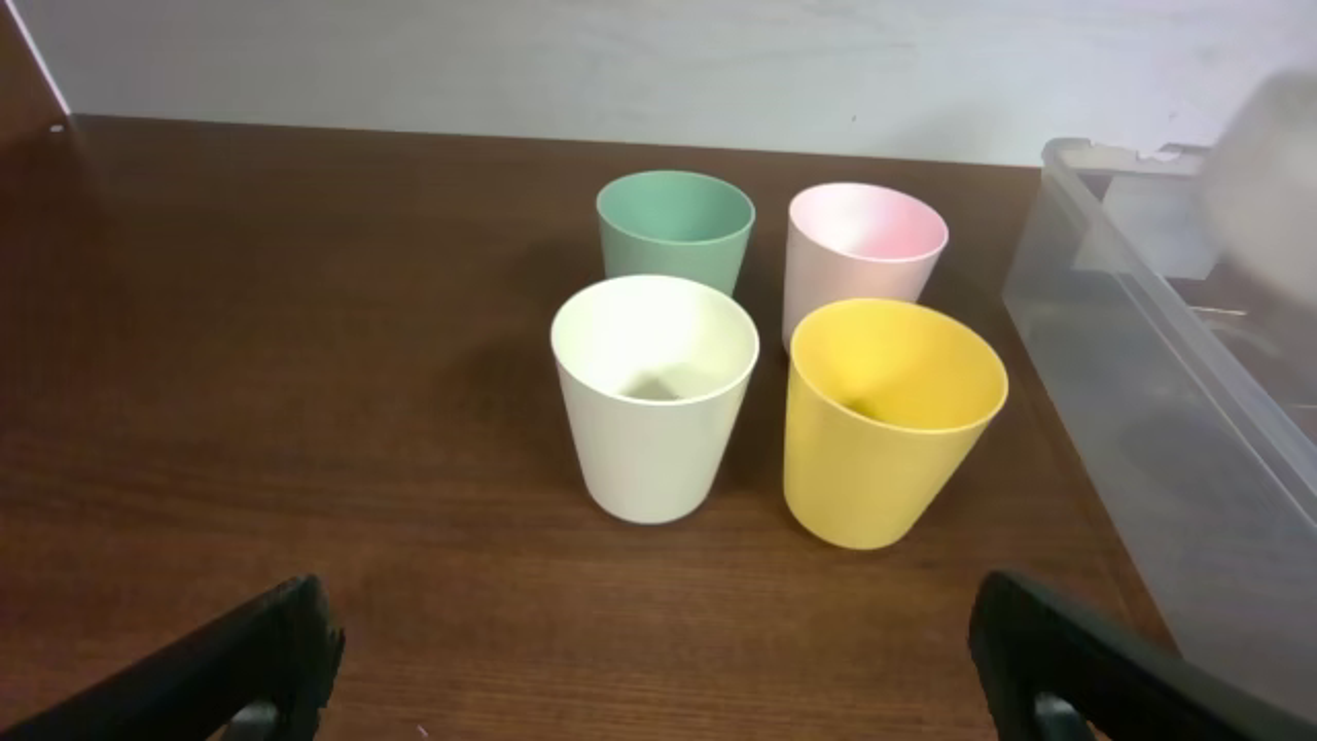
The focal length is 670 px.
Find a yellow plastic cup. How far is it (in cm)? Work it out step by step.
Position in the image: (898, 377)
Opposite edges: (792, 513), (938, 313)
Span in the image = sqrt((938 - 792)^2 + (513 - 313)^2) = 248 px
Physical span: about 10.2 cm
Distance = focal length * physical span / span in the image = 670 * 10.2 / 248 = 27.6 cm
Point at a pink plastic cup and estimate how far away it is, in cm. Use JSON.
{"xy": [867, 237], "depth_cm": 36.1}
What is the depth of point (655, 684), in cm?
23.7
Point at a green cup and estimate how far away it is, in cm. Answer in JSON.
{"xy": [673, 215], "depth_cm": 36.7}
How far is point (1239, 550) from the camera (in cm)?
22.7
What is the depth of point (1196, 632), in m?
0.248
